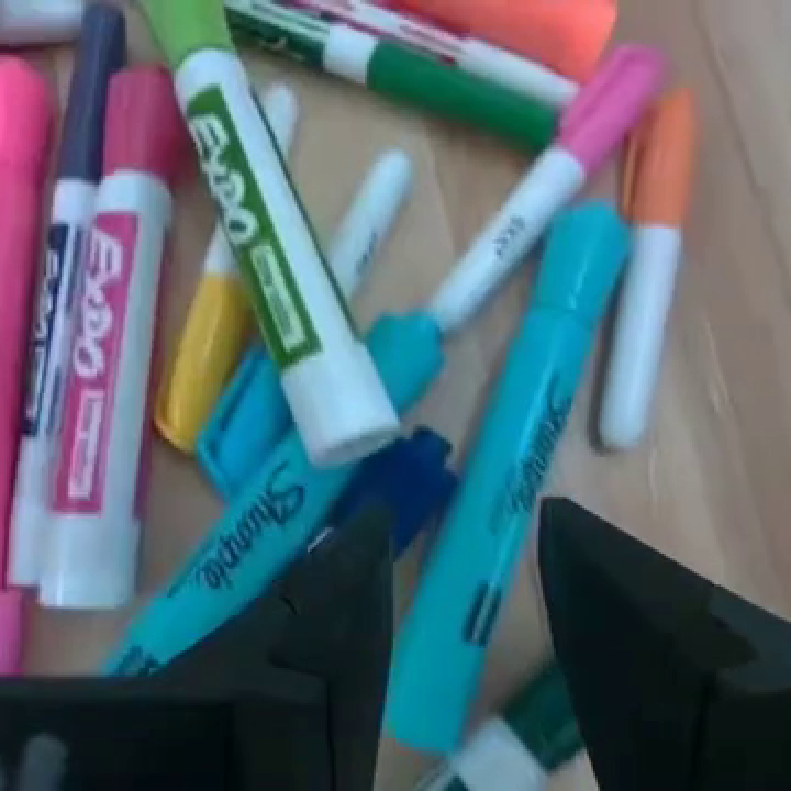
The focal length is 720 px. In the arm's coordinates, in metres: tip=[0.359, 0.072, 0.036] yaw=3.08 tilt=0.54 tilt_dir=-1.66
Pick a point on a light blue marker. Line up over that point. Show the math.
Light blue marker: at (510, 475)
Where the gripper would land: (448, 523)
Error right in the image ≈ 0.012 m
Error up in the image ≈ 0.010 m
Image right, in the arm's axes = (cos(yaw), sin(yaw)) = (cos(3.08), sin(3.08)) = (-0.998, 0.062)
Image up, in the arm's axes = (-sin(yaw), cos(yaw)) = (-0.062, -0.998)
Move = error right × image right + error up × image up = 0.012 × (-0.998, 0.062) + 0.010 × (-0.062, -0.998) = (-0.013, -0.009) m
Target = tip + move = (0.359, 0.072) + (-0.013, -0.009) = (0.346, 0.063) m
Distance to move = √((-0.013)² + (-0.009)²) = 0.016 m
Lined up to begin with (within 0.02 m)? 0.016 < 0.02, so yes
